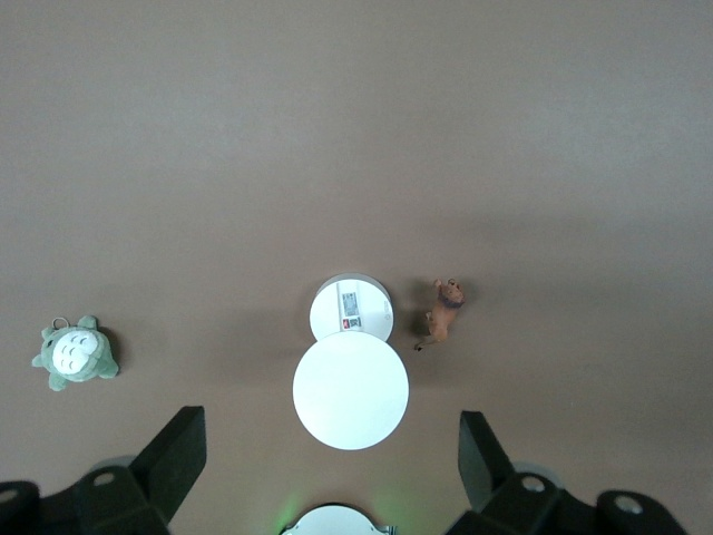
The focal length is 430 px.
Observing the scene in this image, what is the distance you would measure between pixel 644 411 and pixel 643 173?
14.66 inches

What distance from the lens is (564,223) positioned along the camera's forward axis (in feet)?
2.00

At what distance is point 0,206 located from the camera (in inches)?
23.80

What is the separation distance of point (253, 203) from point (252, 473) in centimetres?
44.2

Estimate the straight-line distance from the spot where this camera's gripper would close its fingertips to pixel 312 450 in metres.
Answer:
0.58

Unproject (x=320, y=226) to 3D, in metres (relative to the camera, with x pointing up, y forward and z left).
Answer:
(0.064, 0.611, 0.056)

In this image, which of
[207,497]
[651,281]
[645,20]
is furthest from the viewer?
[207,497]

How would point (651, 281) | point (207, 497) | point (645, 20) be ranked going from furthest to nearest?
point (207, 497)
point (651, 281)
point (645, 20)

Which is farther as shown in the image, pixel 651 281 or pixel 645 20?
pixel 651 281

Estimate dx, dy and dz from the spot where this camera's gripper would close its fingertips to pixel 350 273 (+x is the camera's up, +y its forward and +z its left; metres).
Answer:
(0.060, 0.461, 0.004)

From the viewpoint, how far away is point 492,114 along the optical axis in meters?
0.57

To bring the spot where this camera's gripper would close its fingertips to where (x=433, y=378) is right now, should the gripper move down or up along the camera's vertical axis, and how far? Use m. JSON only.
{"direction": "down", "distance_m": 0.101}

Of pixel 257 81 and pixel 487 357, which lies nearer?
pixel 257 81

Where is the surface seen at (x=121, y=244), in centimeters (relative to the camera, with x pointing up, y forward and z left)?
(4.0, 61.8, 34.3)

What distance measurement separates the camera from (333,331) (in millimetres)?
611

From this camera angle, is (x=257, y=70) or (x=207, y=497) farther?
(x=207, y=497)

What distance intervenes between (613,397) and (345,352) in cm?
48.7

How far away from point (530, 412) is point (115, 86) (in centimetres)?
76.5

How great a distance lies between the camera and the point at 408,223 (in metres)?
0.61

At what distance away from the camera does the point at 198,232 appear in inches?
24.14

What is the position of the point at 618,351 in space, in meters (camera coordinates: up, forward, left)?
(-0.121, 0.654, -0.395)

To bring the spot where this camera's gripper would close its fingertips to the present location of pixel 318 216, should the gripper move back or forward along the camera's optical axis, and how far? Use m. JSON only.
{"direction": "forward", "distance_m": 0.443}

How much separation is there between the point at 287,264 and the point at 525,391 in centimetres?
41.4

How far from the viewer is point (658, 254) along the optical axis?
2.031 ft

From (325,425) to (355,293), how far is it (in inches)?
8.58

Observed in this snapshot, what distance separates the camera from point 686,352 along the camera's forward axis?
654 mm

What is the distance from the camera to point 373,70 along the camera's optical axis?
56.2 centimetres
